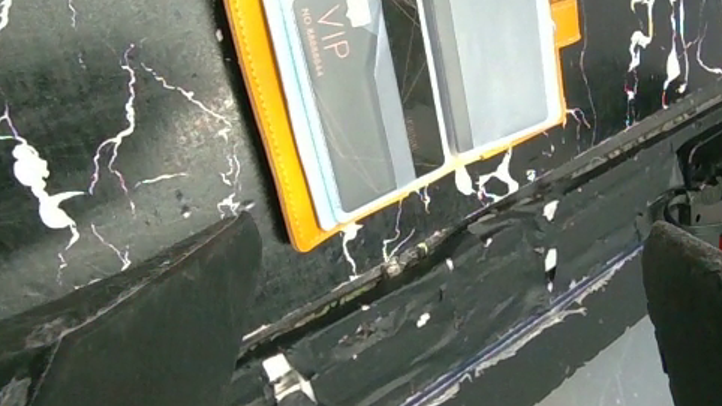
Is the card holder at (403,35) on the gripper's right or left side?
Left.

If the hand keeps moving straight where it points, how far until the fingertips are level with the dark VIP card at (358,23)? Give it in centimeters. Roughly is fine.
Approx. 11 centimeters.

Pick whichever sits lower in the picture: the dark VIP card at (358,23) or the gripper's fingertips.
The gripper's fingertips are lower in the picture.

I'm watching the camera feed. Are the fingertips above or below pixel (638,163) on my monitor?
The fingertips appear below pixel (638,163) in the image.

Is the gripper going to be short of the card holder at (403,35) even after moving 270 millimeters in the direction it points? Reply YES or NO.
NO

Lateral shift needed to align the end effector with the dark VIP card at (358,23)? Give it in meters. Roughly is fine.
Close to 0.03 meters to the left.

